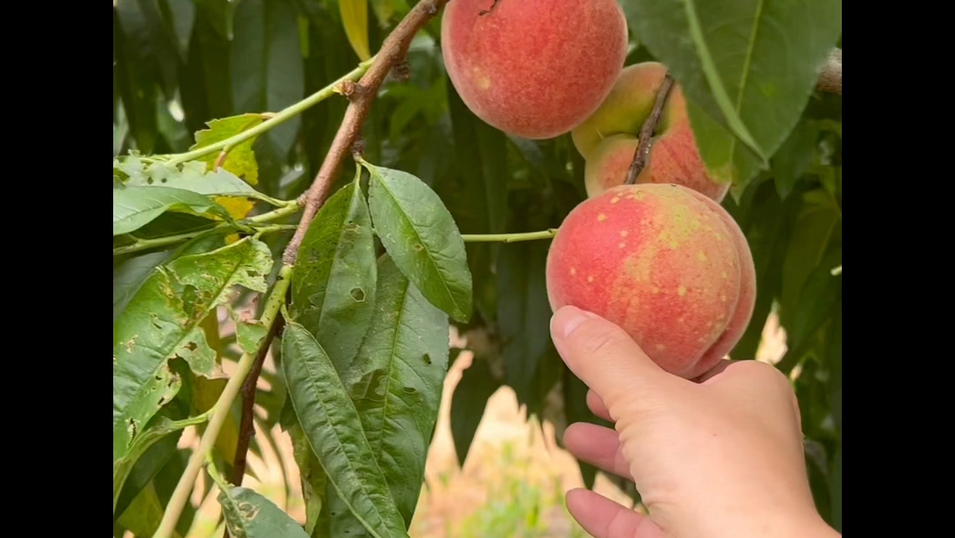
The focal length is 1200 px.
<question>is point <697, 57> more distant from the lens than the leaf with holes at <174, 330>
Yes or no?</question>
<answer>No.</answer>
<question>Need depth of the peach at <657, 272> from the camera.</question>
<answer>413 millimeters.</answer>
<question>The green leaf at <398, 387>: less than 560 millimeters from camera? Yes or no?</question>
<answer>Yes.</answer>
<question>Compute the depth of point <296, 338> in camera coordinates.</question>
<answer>410 millimeters.</answer>
